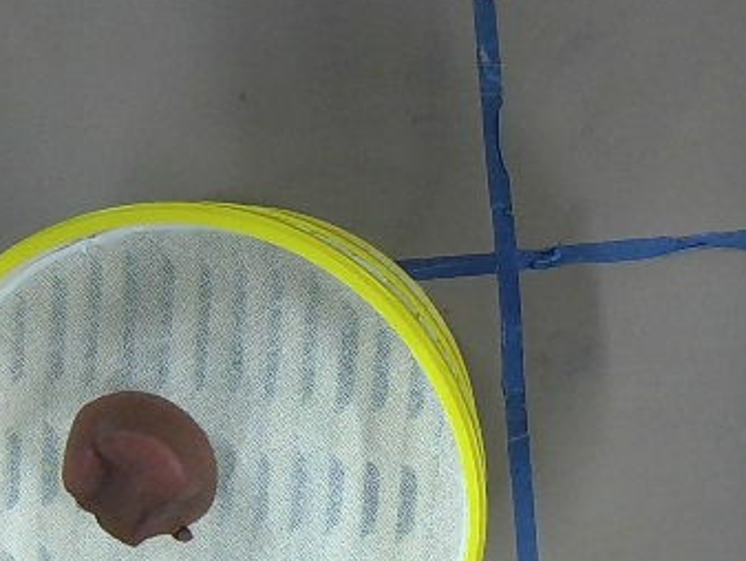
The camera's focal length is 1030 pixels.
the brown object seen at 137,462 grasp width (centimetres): 5.8
